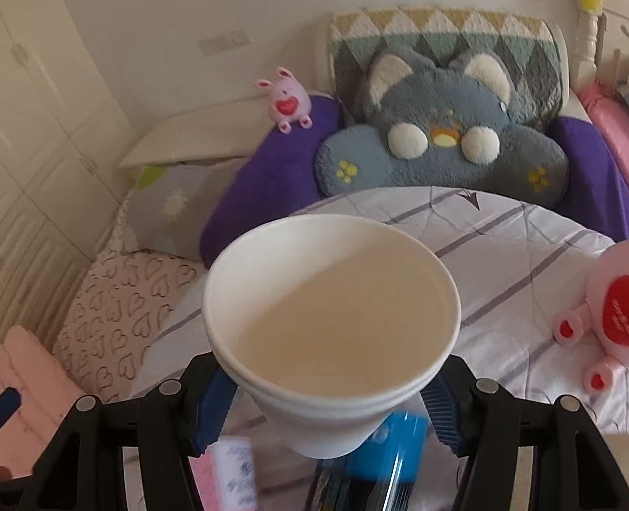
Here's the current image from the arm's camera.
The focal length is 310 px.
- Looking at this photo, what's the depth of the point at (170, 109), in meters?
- Estimated at 1.372 meters.
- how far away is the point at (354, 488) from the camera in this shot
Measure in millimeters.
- Looks like 130 millimeters.
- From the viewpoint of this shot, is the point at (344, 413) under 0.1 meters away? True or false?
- True
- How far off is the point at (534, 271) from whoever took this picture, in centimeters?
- Looks like 22.4 centimeters.
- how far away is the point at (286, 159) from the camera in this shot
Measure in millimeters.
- Looks like 665 millimeters.
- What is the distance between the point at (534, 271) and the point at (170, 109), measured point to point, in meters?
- approx 1.692 meters
